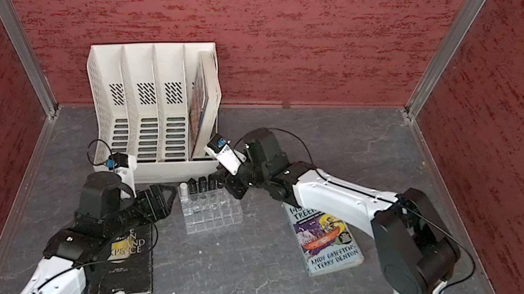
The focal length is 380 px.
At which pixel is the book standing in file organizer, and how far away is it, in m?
(205, 86), 0.938 m
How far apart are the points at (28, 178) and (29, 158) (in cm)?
7.1
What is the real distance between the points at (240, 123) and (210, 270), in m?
0.483
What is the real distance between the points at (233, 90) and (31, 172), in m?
0.667
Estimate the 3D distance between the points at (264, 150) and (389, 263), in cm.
29.4
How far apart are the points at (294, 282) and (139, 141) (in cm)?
58.6
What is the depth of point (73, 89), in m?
1.229
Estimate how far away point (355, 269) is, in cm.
89.9
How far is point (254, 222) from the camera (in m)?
0.981
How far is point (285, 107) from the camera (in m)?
1.268
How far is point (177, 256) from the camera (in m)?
0.919
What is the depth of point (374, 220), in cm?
51.5
